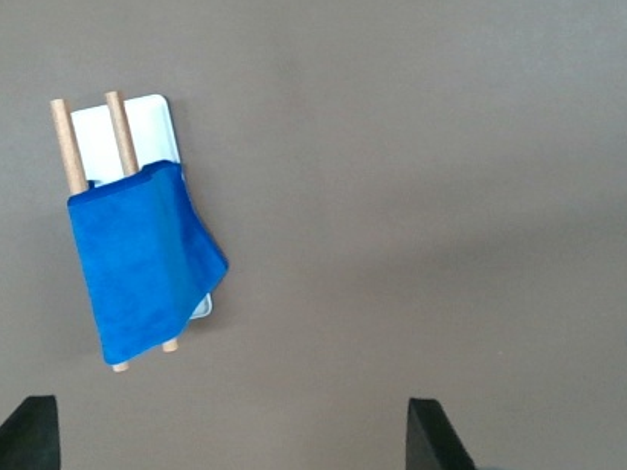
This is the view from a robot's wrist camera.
The distance from the camera to the towel at [136, 264] is 0.51 m.
The spot at [475, 443] is at a depth of 0.69 m.
The direct distance between the spot at [542, 19] and the spot at [64, 356] works out to 0.63 m.
Straight-line distance, the spot at [610, 165] to the towel at [136, 264]: 0.51 m.
